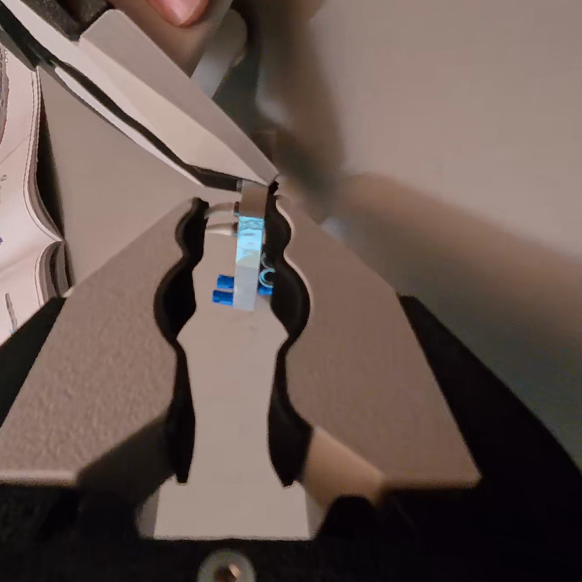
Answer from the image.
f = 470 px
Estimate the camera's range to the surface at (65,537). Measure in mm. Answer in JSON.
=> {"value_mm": 60}
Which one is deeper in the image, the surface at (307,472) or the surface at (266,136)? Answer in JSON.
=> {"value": "surface at (266,136)"}
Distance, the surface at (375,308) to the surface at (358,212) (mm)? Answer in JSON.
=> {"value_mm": 64}
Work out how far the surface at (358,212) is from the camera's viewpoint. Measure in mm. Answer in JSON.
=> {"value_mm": 154}
